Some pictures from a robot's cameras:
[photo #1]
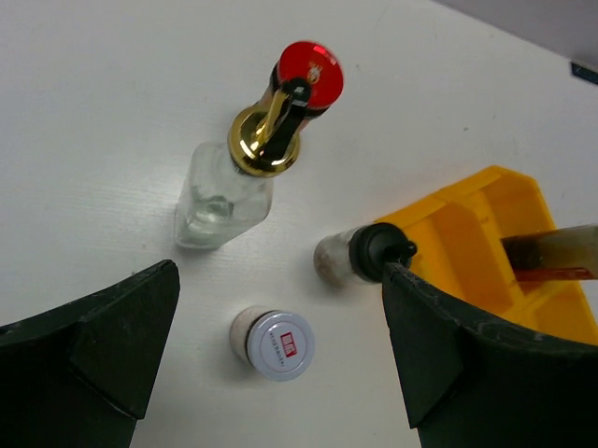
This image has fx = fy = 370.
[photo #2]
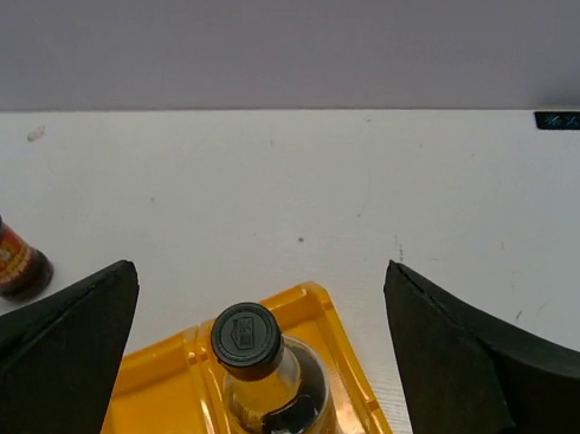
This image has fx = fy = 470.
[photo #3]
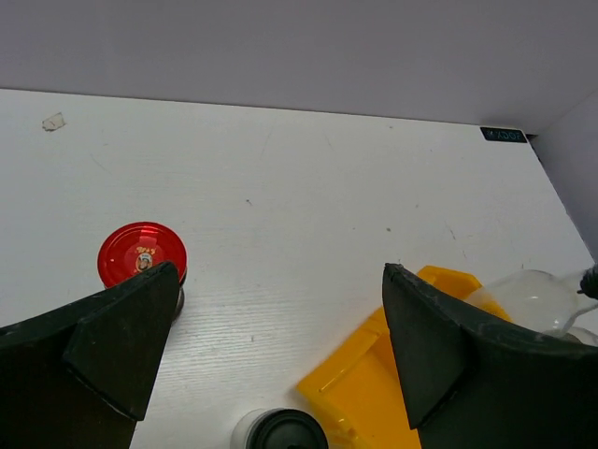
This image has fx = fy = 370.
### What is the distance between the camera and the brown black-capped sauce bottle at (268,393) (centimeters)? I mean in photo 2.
24.2

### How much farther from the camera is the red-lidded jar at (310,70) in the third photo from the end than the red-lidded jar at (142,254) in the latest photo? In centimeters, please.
5.3

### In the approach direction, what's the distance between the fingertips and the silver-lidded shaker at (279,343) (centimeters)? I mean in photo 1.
4.5

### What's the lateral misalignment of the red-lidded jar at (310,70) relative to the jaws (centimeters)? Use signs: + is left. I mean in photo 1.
-2.1

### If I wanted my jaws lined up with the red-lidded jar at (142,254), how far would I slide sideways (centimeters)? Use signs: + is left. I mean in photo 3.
11.2

